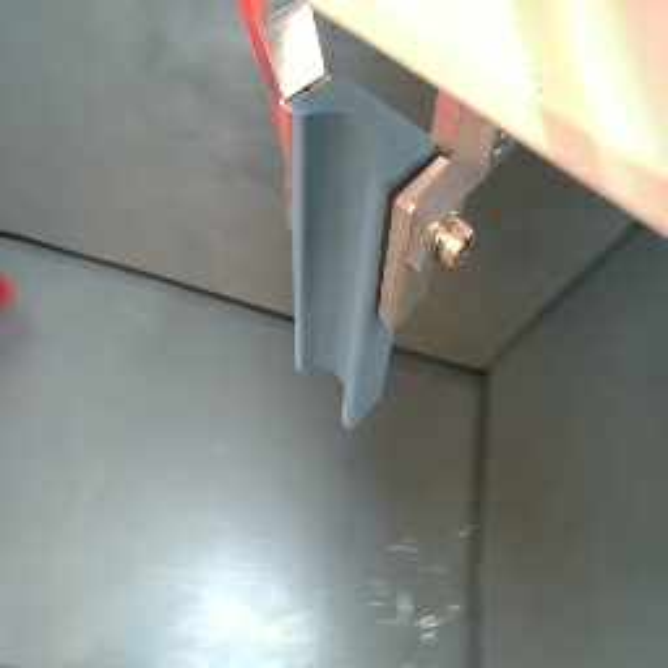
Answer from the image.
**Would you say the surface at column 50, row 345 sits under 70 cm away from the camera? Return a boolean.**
True

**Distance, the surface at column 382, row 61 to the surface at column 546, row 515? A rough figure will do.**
24 cm.

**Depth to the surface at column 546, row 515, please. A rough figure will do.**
22 cm.

